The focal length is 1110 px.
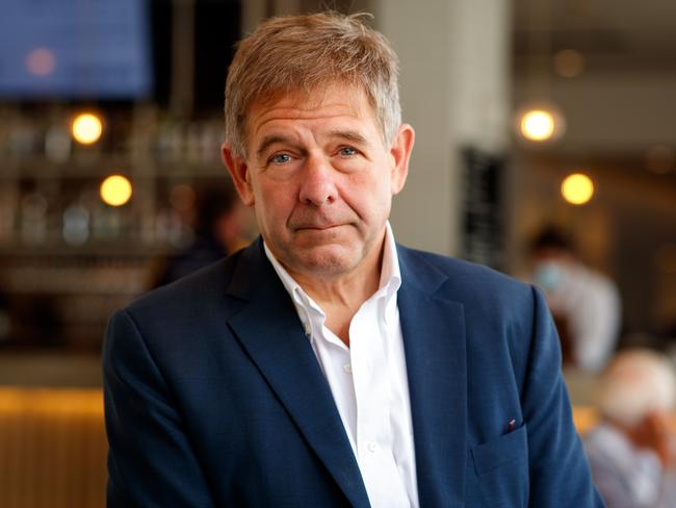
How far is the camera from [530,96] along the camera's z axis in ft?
35.7

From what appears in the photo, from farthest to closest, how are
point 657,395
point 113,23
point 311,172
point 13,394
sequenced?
1. point 113,23
2. point 13,394
3. point 657,395
4. point 311,172

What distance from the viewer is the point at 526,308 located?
154 centimetres

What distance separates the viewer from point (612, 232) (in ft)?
43.5

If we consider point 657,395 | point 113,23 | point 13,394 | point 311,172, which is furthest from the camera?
point 113,23

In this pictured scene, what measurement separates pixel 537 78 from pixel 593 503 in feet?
31.3

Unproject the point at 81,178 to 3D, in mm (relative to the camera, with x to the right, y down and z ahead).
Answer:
(-1615, -475, 6996)

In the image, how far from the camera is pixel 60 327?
7039mm

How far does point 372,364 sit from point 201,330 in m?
0.23

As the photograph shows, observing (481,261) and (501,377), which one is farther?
(481,261)

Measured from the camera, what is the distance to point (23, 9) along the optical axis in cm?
657

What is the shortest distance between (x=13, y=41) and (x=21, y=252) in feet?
4.15

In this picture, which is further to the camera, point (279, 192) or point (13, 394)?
point (13, 394)

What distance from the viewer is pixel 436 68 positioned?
5449 millimetres

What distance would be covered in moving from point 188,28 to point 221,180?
3.22ft

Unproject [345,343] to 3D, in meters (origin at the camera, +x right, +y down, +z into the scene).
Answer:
(0.01, 0.12, 1.50)

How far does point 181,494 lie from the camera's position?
1388mm

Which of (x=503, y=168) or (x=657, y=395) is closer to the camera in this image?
(x=657, y=395)

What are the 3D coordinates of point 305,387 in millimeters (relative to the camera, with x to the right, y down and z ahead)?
(-42, 171, 1418)

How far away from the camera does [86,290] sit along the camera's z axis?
22.5 ft

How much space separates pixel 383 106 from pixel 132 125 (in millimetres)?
5480

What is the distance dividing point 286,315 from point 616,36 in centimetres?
844

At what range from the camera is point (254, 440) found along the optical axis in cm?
138
